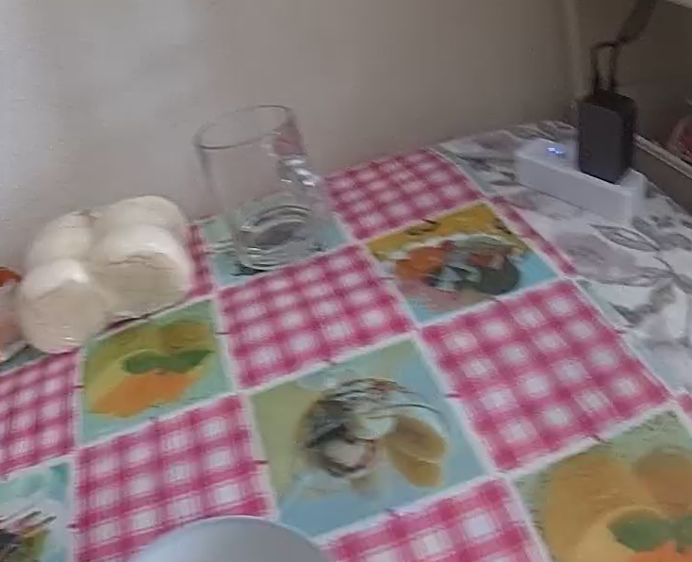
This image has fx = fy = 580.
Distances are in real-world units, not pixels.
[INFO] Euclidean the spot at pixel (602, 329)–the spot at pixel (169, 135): 0.43 meters.
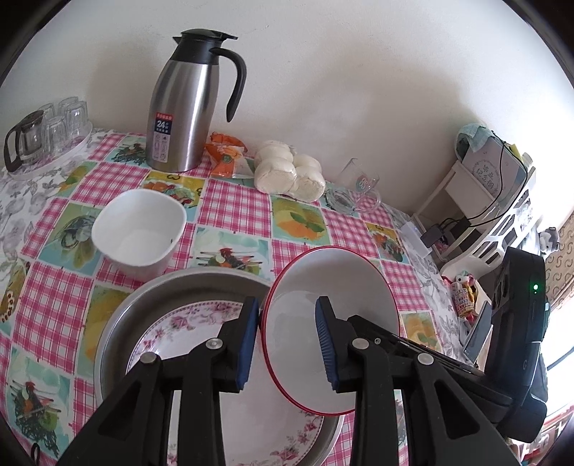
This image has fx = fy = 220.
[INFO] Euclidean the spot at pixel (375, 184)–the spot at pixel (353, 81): 0.27 meters.
